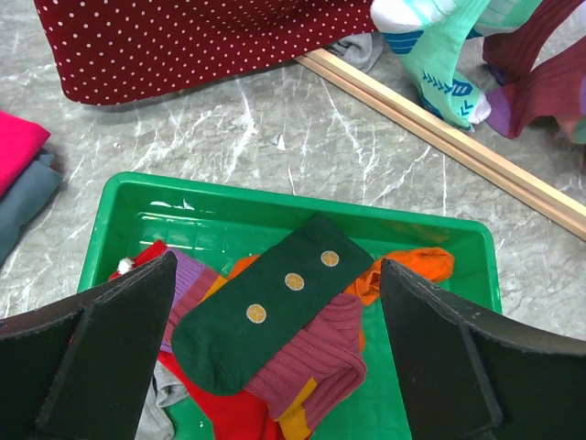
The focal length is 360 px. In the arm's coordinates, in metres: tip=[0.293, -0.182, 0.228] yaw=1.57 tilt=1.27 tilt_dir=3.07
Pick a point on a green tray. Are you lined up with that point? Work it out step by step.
Green tray: at (383, 403)
Where the gripper would land if it went straight down: (236, 316)
Gap right in the image ≈ 0.151 m
Gap up in the image ≈ -0.072 m
Image right, in the arm's axes = (cos(yaw), sin(yaw)) = (cos(1.57), sin(1.57)) = (0.001, 1.000)
Image up, in the arm's axes = (-sin(yaw), cos(yaw)) = (-1.000, 0.001)
Move = gap right · image right + gap up · image up = 0.151 · (0.001, 1.000) + (-0.072) · (-1.000, 0.001) = (0.072, 0.151) m
New position = tip + move = (0.293, -0.182) + (0.072, 0.151) = (0.365, -0.031) m
Distance to move = √(0.072² + 0.151²) = 0.167 m
Lined up (within 0.02 m)? 0.167 ≥ 0.02, so no
